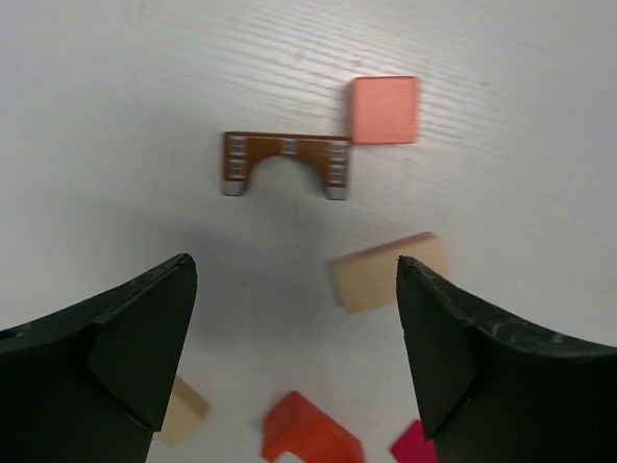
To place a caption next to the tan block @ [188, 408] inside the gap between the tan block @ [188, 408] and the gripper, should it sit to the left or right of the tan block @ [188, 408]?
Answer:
Right
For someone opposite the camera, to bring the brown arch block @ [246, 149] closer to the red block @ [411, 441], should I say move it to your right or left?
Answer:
Left
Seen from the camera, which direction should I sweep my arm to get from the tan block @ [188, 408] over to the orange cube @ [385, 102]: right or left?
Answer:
Right
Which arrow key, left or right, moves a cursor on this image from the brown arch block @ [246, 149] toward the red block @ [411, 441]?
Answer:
Right
